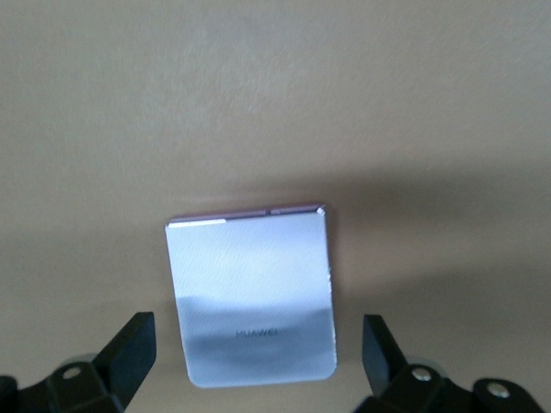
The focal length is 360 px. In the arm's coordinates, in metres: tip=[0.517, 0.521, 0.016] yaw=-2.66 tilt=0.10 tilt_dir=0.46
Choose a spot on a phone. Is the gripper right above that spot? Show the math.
Phone: pixel (252, 294)
Where the gripper would land: (263, 320)
Error right in the picture ≈ -0.004 m
Error up in the picture ≈ 0.013 m
Picture right, in the arm's axes = (cos(yaw), sin(yaw)) = (cos(-2.66), sin(-2.66)) = (-0.886, -0.463)
Picture up, in the arm's axes = (-sin(yaw), cos(yaw)) = (0.463, -0.886)
Move = error right * picture right + error up * picture up = -0.004 * (-0.886, -0.463) + 0.013 * (0.463, -0.886) = (0.010, -0.010) m
Goal = tip + move = (0.517, 0.521) + (0.010, -0.010) = (0.527, 0.511) m
Distance to move = sqrt(0.010^2 + (-0.010)^2) = 0.014 m
Lined up (within 0.02 m)? 0.014 < 0.02, so yes
